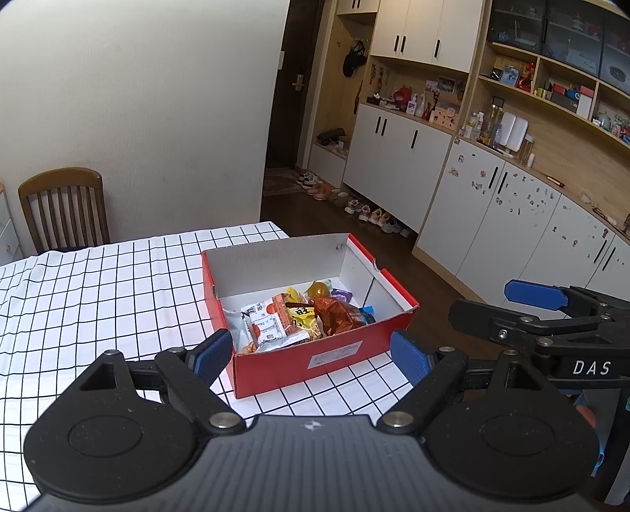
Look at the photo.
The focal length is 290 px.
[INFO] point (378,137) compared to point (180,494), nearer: point (180,494)
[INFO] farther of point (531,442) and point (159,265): point (159,265)
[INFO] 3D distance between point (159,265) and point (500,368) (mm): 600
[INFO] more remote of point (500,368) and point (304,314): point (304,314)
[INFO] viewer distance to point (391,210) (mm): 2297
